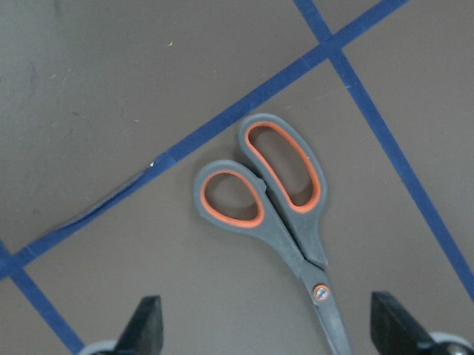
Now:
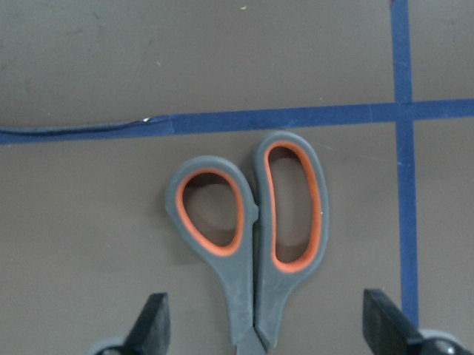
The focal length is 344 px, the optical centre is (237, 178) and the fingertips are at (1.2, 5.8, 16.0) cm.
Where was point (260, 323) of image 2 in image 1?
[308, 255]
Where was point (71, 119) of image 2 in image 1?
[104, 192]
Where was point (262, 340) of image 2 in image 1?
[316, 265]
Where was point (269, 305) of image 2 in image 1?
[308, 239]
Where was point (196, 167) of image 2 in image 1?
[204, 177]
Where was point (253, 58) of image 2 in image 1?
[199, 75]
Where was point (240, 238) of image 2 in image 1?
[262, 207]
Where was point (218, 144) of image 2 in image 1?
[210, 151]
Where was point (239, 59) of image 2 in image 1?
[190, 83]
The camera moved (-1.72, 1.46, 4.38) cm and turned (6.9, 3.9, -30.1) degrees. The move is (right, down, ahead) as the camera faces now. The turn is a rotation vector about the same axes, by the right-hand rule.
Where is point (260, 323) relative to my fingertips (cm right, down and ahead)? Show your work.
In image 1: (308, 255)
Lens distortion: small
Without the rotation = (308, 255) rotated by (-6.9, -3.9, 30.1) degrees = (227, 318)
Shift in x = 227 - 260 = -33 px
Pixels from centre = 227 - 237 = -10 px
Depth = (focal length * move right - pixels from centre * move ahead) / shift = (344 * (-1.72) - (-10) * 4.38) / (-33) = (-591.68 - (-43.8)) / (-33) = -547.88 / (-33) = 16.6 cm
Right of the camera = (x - centre x) * depth / focal length = (260 - 237) * 16.6 / 344 = 1.1 cm
Down from the camera = (y - centre y) * depth / focal length = (323 - 178) * 16.6 / 344 = 7.0 cm
Offset = (right, down, depth) - fingertips = (1.1, 7.0, 16.6) - (1.2, 5.8, 16.0) = (-0.1, 1.2, 0.6) cm
Between the fingers? maybe
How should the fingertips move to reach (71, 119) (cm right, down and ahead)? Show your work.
In image 1: (104, 192)
Lens distortion: small
Without the rotation = (104, 192) rotated by (-6.9, -3.9, 30.1) degrees = (78, 156)
Shift in y = 156 - 119 = 37 px
Pixels from centre = 156 - 178 = -22 px
Depth = (focal length * move down - pixels from centre * move ahead) / shift = (344 * 1.46 - (-22) * 4.38) / 37 = (502.24 - (-96.36)) / 37 = 598.6 / 37 = 16.2 cm
Right of the camera = (x - centre x) * depth / focal length = (71 - 237) * 16.2 / 344 = -7.8 cm
Down from the camera = (y - centre y) * depth / focal length = (119 - 178) * 16.2 / 344 = -2.8 cm
Offset = (right, down, depth) - fingertips = (-7.8, -2.8, 16.2) - (1.2, 5.8, 16.0) = (-9.0, -8.6, 0.2) cm
Between the fingers? no
